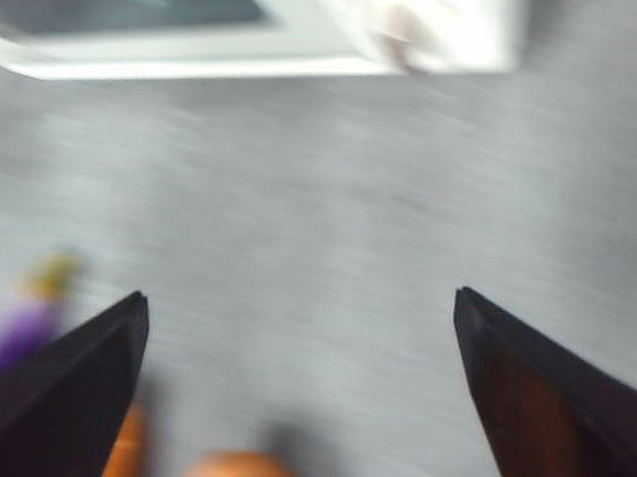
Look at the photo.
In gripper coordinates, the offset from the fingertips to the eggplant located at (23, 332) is nineteen centimetres to the left, eighteen centimetres down and twenty-three centimetres forward.
